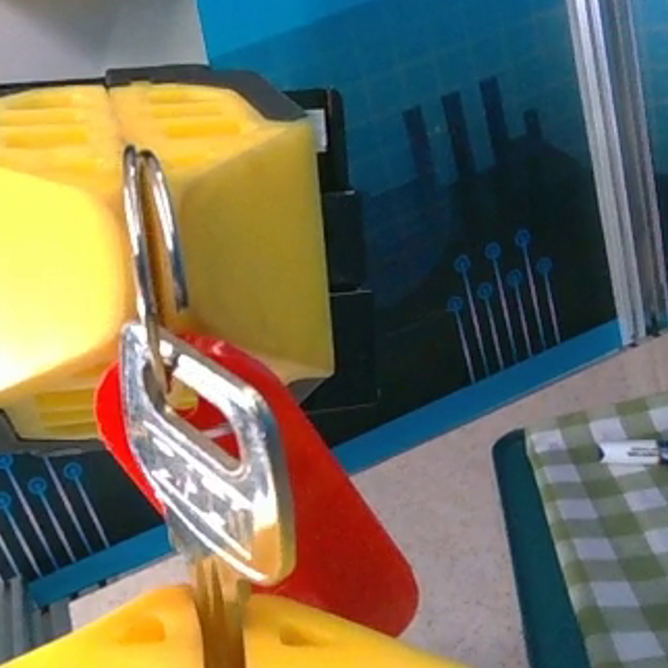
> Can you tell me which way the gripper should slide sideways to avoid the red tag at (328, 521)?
left
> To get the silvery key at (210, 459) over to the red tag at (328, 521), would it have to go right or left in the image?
right
